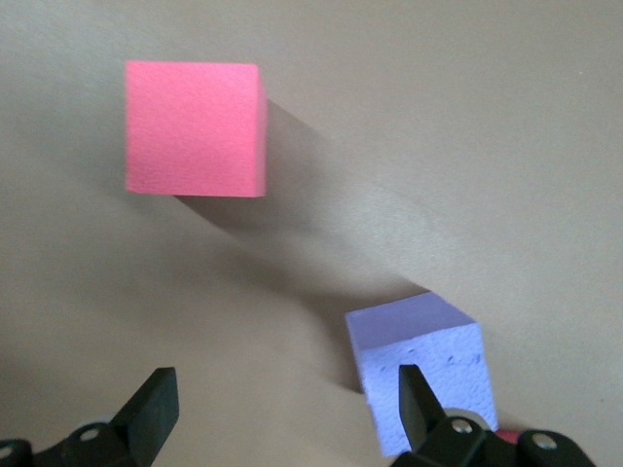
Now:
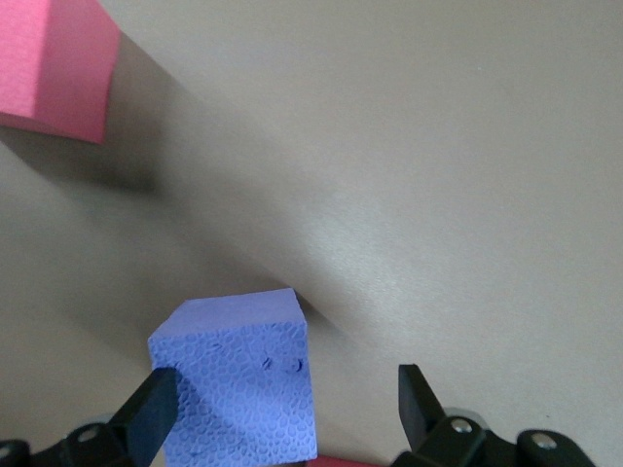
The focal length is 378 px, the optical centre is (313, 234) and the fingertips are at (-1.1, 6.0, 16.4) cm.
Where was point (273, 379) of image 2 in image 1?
[457, 372]
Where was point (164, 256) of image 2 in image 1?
[321, 277]
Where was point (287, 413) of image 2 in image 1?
[471, 397]
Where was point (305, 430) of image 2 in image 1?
[486, 409]
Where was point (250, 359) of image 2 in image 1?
[438, 358]
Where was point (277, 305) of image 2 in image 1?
[439, 310]
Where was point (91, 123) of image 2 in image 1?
[262, 182]
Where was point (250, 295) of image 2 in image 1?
[400, 302]
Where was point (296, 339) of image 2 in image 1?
[474, 338]
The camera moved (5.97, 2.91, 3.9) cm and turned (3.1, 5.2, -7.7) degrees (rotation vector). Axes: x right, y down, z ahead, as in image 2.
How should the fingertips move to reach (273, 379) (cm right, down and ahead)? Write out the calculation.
Match in image 1: (457, 372)
Lens distortion: small
Corrected for the turn = (457, 372) rotated by (-3.1, -5.2, 7.7) degrees = (401, 407)
Shift in x = 401 − 273 = 128 px
Pixels from centre = 401 − 313 = 88 px
Depth = (focal length × move right − pixels from centre × move ahead) ÷ shift = (378 × 5.97 − 88 × 3.9) ÷ 128 = (2256.66 − 343.2) ÷ 128 = 1913.46 ÷ 128 = 14.9 cm
Right of the camera = (x − centre x) × depth ÷ focal length = (273 − 313) × 14.9 ÷ 378 = -1.6 cm
Down from the camera = (y − centre y) × depth ÷ focal length = (379 − 234) × 14.9 ÷ 378 = 5.7 cm
From the fingertips = (right, down, depth) − fingertips = (-1.6, 5.7, 14.9) − (-1.1, 6.0, 16.4) = (-0.5, -0.3, -1.5) cm
If I closed now, would that point be between the fingertips? yes
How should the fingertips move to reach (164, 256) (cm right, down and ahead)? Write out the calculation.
Match in image 1: (321, 277)
Lens distortion: small
Corrected for the turn = (321, 277) rotated by (-3.1, -5.2, 7.7) degrees = (279, 296)
Shift in x = 279 − 164 = 115 px
Pixels from centre = 279 − 313 = -34 px
Depth = (focal length × move right − pixels from centre × move ahead) ÷ shift = (378 × 5.97 − (-34) × 3.9) ÷ 115 = (2256.66 − (-132.6)) ÷ 115 = 2389.26 ÷ 115 = 20.8 cm
Right of the camera = (x − centre x) × depth ÷ focal length = (164 − 313) × 20.8 ÷ 378 = -8.2 cm
Down from the camera = (y − centre y) × depth ÷ focal length = (256 − 234) × 20.8 ÷ 378 = 1.2 cm
From the fingertips = (right, down, depth) − fingertips = (-8.2, 1.2, 20.8) − (-1.1, 6.0, 16.4) = (-7.1, -4.8, 4.4) cm
If I closed now, would that point be between the fingertips? no
